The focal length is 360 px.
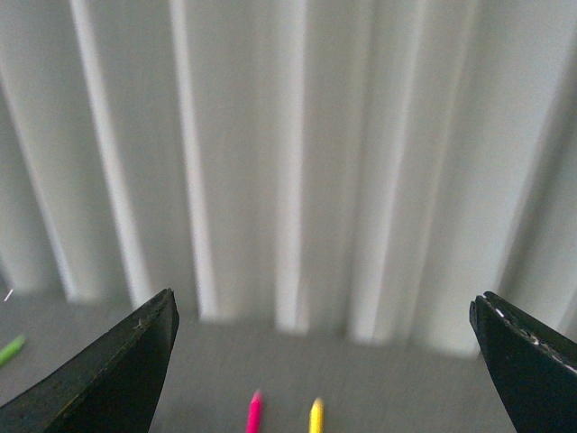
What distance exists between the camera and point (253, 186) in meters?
0.62

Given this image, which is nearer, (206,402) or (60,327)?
(206,402)

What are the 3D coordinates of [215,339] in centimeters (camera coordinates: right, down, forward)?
(-13.7, 22.1, 66.6)

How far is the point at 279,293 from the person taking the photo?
666mm

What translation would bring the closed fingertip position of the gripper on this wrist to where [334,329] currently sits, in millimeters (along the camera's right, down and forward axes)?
(84, 195, 615)

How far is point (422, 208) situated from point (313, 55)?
28.5 cm

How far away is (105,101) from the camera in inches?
20.89

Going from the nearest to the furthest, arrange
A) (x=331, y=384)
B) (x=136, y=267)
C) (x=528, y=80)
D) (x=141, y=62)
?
(x=528, y=80)
(x=141, y=62)
(x=331, y=384)
(x=136, y=267)

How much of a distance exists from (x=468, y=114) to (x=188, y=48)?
386 millimetres

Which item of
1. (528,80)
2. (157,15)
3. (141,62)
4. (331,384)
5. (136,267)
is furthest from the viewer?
(136,267)

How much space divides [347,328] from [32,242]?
66.1cm

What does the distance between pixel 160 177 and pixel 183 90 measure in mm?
186

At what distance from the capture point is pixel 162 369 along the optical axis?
0.09m

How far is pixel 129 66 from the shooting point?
52.5cm

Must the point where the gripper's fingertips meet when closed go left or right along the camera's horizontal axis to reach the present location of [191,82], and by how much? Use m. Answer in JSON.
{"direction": "left", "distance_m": 0.142}

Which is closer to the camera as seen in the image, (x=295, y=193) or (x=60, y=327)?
(x=295, y=193)

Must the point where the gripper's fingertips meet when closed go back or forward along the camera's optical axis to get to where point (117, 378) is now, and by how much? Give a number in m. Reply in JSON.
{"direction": "back", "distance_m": 0.028}

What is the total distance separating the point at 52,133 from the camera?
0.59 meters

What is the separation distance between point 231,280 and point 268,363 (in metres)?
0.17

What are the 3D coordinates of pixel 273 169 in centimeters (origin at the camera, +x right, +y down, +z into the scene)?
(-2.5, -8.3, 57.7)

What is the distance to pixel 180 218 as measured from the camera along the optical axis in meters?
0.69

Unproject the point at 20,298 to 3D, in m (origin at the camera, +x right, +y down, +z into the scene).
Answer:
(-0.570, 0.164, 0.754)

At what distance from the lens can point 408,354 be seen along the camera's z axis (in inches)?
25.16

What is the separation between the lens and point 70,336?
662mm

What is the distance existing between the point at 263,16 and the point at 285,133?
0.15 metres

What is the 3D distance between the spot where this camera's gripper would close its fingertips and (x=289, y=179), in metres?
0.45

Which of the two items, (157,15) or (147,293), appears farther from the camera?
(147,293)
